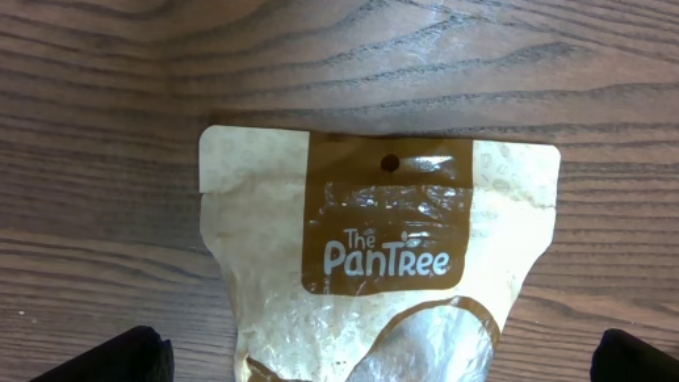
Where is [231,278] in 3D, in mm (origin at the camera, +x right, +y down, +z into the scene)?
(-46, 38, 184)

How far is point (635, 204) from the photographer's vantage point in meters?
0.205

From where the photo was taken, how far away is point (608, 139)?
0.636ft

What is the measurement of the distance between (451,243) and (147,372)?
0.407 feet

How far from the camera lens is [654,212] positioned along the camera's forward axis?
0.207 m

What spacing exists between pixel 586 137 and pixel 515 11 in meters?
0.068

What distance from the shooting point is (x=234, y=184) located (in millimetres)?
178

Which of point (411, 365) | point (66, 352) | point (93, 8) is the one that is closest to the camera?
point (93, 8)

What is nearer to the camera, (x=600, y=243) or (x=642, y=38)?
(x=642, y=38)

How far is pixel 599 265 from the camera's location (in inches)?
8.51

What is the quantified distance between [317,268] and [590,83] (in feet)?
0.480

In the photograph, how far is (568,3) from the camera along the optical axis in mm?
174

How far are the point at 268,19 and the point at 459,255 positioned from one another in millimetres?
124

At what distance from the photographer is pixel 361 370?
0.611 ft

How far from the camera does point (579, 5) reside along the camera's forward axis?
0.574 ft

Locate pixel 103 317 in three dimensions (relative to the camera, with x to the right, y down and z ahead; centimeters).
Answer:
(-11.4, 6.1, 21.1)

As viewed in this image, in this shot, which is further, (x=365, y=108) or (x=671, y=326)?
(x=671, y=326)

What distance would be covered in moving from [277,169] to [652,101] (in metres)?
0.174

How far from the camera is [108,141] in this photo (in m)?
0.185

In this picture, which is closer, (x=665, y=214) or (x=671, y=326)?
(x=665, y=214)

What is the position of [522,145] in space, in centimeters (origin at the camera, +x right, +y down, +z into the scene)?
(8.0, -2.0, 18.3)

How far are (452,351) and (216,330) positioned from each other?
117mm

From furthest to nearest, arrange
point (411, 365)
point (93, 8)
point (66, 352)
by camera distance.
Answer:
1. point (66, 352)
2. point (411, 365)
3. point (93, 8)
